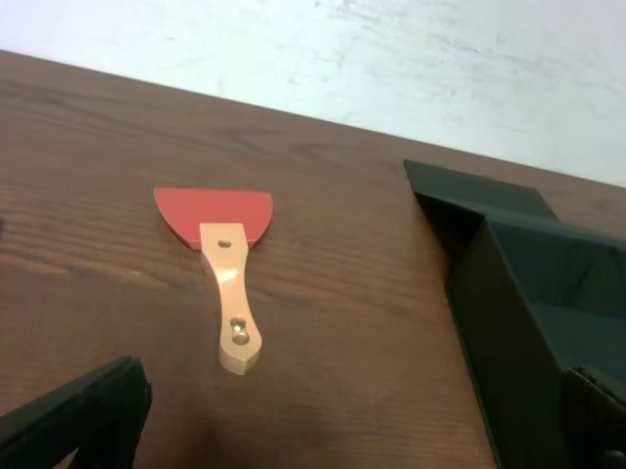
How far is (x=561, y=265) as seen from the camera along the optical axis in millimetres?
335

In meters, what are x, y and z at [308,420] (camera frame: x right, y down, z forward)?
(-0.002, 0.108, 0.247)

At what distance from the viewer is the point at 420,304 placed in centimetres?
34.2

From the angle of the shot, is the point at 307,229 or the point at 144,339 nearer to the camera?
the point at 144,339

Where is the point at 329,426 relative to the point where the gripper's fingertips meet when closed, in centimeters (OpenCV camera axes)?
(0.1, 7.8, 15.1)

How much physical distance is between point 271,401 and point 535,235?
0.231m

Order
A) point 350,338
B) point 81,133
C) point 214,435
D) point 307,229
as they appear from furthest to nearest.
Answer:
point 81,133, point 307,229, point 350,338, point 214,435

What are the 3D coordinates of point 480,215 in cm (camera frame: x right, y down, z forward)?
(13.3, -1.5, 32.4)

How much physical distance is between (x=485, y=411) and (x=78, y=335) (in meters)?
0.259

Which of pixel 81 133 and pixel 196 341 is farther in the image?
pixel 81 133

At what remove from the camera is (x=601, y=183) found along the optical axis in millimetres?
631

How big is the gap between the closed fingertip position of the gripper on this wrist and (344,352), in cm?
20.2

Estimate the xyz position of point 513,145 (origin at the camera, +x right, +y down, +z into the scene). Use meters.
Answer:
(0.295, -0.132, 0.596)

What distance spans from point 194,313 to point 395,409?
14.6 cm

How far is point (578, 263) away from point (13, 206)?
44.9cm

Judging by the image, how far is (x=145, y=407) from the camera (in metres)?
0.102

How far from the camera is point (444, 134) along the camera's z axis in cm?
58.8

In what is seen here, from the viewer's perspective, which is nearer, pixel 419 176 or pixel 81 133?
pixel 81 133

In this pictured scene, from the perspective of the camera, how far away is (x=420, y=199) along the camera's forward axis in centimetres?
47.1

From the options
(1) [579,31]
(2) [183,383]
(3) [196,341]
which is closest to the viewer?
(2) [183,383]

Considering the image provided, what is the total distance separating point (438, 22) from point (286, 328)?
0.417 m

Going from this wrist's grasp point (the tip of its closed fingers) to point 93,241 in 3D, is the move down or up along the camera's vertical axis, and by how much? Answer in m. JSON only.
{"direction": "up", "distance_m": 0.029}

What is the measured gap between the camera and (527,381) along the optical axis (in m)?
0.238

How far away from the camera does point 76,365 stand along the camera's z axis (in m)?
0.250

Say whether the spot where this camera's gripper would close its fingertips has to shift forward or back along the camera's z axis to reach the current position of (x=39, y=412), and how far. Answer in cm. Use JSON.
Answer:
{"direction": "back", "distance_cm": 2.4}

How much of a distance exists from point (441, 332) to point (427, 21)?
0.382 m

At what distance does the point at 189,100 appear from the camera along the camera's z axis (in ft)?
1.788
